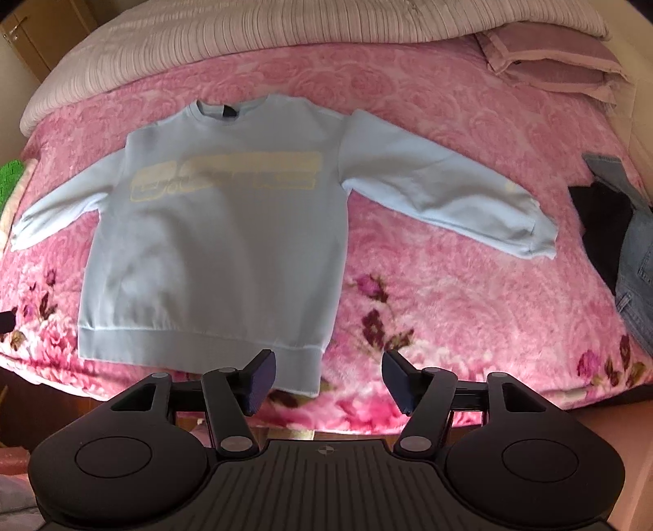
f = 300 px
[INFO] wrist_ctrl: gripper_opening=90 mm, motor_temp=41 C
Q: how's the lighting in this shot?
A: Bright enough, soft and a bit uneven.
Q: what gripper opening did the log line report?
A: The log reported a gripper opening of 90 mm.
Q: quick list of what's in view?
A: A light blue sweatshirt, a pink floral blanket on a bed, pink pillows, a ribbed cover, some denim and black fabric, and a black gripper.
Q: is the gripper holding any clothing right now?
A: No, it's empty.
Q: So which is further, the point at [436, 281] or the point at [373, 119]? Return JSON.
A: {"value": "point at [373, 119]"}
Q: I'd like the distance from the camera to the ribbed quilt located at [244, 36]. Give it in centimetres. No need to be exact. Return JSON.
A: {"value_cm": 58}
